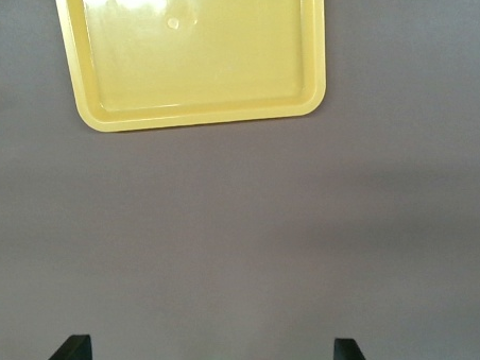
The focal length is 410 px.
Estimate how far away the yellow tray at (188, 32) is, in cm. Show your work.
True span ≈ 33.8 cm
Opposite edges: (63, 35), (323, 30)
Span in the image = √((323 - 63)² + (35 - 30)²) = 260 px
Distance = focal length · true span / span in the image = 410 · 33.8 / 260 = 53.3 cm
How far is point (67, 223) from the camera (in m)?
0.62
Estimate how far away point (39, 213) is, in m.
0.62
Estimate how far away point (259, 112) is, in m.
0.56
